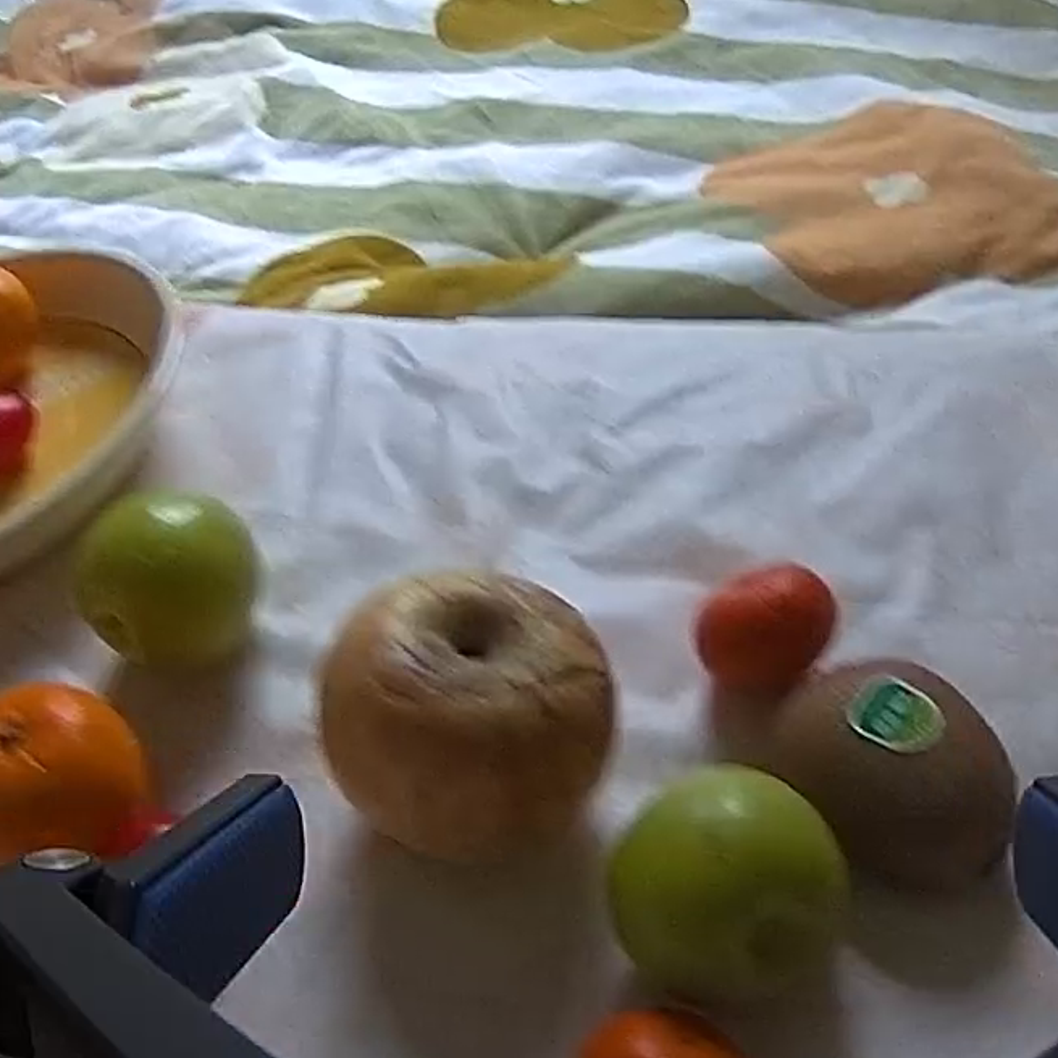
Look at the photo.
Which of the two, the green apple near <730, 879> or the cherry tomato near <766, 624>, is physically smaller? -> cherry tomato
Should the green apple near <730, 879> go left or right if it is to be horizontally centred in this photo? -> left
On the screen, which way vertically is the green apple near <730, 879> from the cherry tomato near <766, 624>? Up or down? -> down
